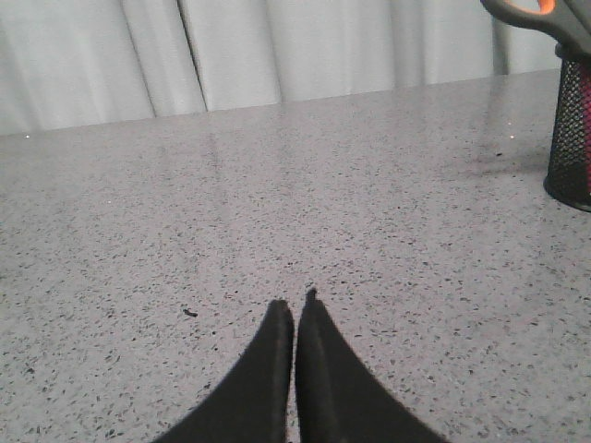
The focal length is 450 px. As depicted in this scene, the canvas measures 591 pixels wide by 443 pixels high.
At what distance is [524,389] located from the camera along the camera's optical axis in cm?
18.1

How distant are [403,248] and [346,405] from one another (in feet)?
0.705

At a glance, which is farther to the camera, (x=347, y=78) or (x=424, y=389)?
(x=347, y=78)

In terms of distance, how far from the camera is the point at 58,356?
228 mm

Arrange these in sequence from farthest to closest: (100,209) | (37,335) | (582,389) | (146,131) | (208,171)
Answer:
(146,131), (208,171), (100,209), (37,335), (582,389)

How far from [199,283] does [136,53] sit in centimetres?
42.9

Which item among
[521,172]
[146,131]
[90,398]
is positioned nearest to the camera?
[90,398]

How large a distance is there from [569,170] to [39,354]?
1.078 ft

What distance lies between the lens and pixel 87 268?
0.300 metres

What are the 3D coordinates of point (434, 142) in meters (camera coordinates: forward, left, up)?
(0.427, -0.129, 0.057)

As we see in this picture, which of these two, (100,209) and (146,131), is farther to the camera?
(146,131)

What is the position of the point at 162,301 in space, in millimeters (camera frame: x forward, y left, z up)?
(258, 76, -55)

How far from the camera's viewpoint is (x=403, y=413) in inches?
2.71

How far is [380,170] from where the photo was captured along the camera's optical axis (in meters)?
0.385

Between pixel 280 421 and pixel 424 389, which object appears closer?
pixel 280 421

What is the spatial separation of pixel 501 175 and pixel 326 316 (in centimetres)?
29.2

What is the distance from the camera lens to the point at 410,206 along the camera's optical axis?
32.4 cm

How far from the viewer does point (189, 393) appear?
198 mm

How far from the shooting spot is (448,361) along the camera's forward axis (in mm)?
198

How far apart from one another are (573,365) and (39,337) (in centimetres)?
25.6

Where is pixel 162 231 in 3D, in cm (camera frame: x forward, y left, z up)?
(33.4, 9.7, -2.0)

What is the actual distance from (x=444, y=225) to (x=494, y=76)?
0.403 metres

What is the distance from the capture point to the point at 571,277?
0.776 ft
